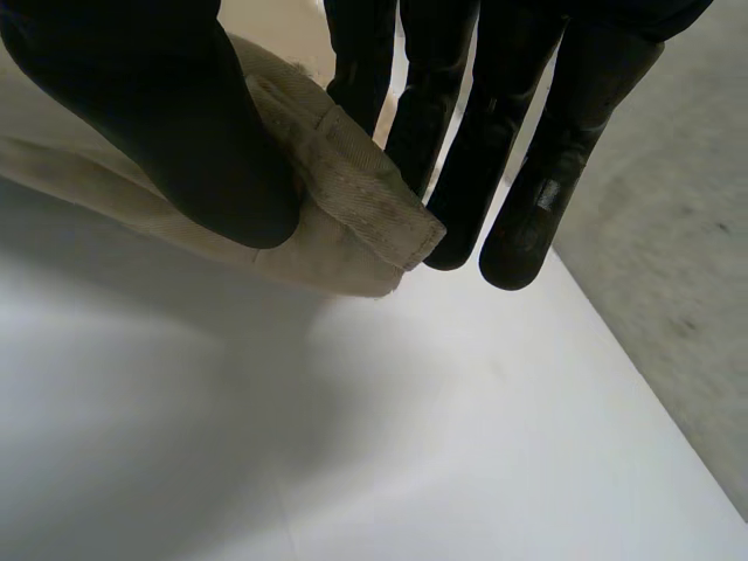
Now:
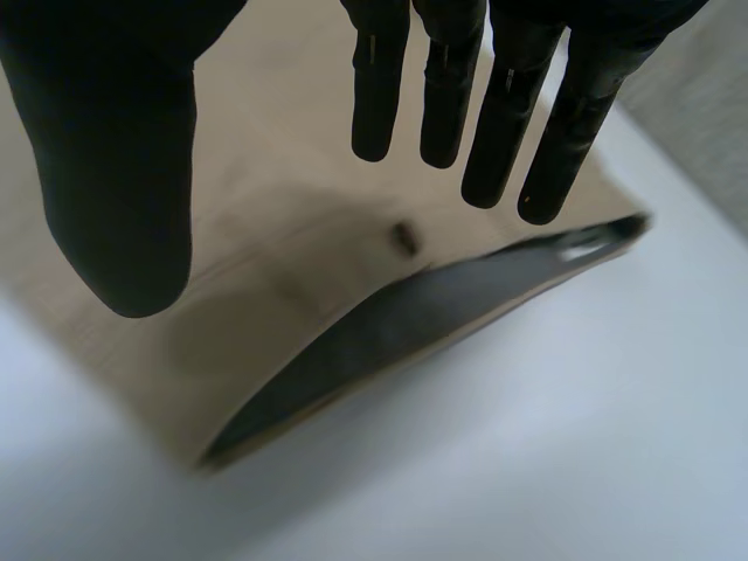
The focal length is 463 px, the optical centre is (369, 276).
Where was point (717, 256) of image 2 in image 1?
[623, 400]
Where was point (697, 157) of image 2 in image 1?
[608, 292]
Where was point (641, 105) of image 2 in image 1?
[560, 233]
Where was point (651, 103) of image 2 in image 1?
[570, 232]
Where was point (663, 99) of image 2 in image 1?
[581, 231]
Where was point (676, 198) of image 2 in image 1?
[588, 332]
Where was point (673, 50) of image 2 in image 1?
[593, 188]
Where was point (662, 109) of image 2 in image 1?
[579, 240]
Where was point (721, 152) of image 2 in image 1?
[630, 292]
